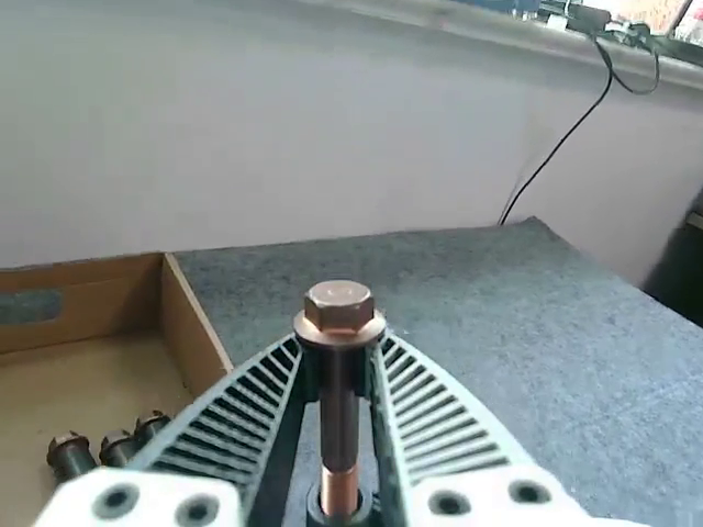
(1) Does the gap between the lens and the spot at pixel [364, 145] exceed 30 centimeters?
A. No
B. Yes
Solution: B
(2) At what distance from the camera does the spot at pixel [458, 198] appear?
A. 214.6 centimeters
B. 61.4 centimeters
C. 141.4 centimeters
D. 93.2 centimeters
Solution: B
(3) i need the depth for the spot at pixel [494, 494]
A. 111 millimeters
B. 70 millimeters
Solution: B
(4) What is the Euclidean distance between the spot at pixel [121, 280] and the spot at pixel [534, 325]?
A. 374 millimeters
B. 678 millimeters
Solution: A
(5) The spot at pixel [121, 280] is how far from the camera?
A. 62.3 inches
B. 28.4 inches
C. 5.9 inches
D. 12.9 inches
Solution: D
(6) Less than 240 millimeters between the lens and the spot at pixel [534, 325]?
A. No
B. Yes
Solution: A
